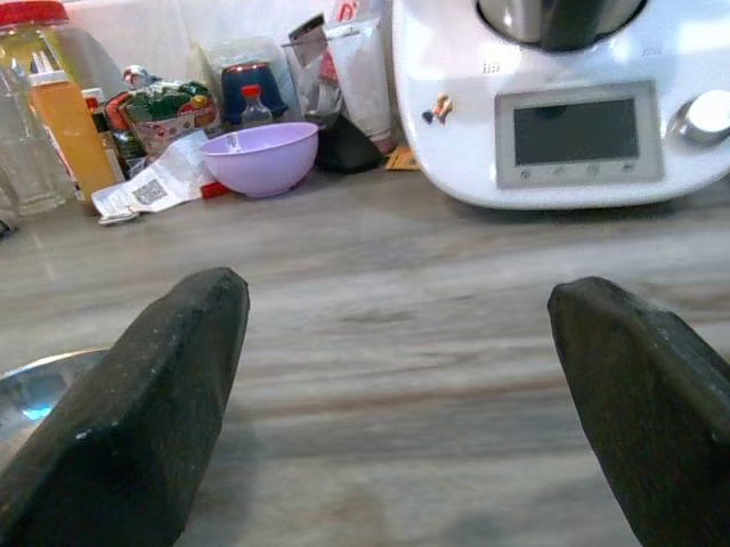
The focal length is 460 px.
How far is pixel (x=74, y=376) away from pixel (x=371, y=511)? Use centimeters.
16.9 centimeters.
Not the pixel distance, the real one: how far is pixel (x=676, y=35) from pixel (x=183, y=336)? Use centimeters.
42.9 centimeters.
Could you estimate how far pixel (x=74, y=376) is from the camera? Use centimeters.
23.9 centimeters.
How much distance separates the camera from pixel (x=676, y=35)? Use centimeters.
35.1 centimeters.
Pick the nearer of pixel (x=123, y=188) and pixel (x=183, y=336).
Pixel (x=183, y=336).
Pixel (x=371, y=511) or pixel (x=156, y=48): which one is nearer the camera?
Pixel (x=371, y=511).
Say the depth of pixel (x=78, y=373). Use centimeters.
24.0 centimeters.
